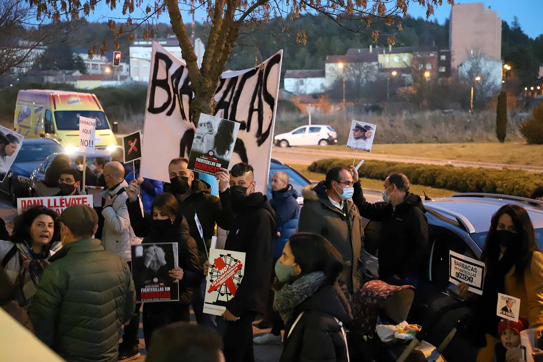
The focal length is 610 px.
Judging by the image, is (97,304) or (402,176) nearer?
(97,304)

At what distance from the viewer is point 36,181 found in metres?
12.8

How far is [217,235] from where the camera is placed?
6289mm

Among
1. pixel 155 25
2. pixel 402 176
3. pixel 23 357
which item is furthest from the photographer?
pixel 155 25

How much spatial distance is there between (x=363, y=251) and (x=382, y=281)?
37.9 inches

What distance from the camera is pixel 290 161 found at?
3058 cm

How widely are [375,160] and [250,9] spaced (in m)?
19.1

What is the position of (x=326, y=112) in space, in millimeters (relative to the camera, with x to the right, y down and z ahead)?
(6961, -8696, 76938)

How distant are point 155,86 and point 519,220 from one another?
4494 millimetres

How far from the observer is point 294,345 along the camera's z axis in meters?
3.12

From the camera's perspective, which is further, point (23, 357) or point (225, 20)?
point (225, 20)

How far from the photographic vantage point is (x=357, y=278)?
560 cm

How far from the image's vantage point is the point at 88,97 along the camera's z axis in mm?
25125

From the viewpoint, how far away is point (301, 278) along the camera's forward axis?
127 inches

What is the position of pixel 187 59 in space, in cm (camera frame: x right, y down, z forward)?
(-98, -141, 710)

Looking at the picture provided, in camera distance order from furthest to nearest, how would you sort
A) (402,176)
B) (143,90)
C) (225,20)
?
(143,90)
(225,20)
(402,176)

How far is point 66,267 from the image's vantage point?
3.62 meters

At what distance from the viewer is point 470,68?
78.4 m

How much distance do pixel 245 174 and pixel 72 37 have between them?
18023 millimetres

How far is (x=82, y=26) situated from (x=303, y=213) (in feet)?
58.7

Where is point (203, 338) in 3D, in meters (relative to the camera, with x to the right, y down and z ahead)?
(-0.22, 0.51, 1.99)

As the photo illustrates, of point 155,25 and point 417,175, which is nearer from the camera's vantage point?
point 155,25

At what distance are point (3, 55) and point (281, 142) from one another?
24.1 meters
